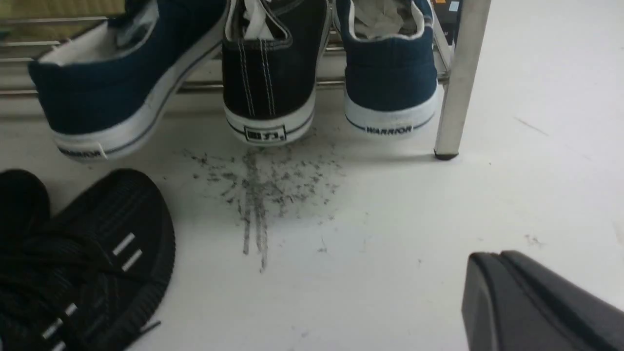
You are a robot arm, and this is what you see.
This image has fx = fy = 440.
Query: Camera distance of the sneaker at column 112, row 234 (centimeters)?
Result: 29.7
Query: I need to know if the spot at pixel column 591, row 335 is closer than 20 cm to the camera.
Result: yes
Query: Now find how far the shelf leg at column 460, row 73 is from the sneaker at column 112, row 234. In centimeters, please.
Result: 29.0
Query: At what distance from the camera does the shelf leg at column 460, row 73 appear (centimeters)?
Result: 36.3
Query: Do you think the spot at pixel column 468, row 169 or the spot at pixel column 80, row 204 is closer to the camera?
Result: spot at pixel column 80, row 204
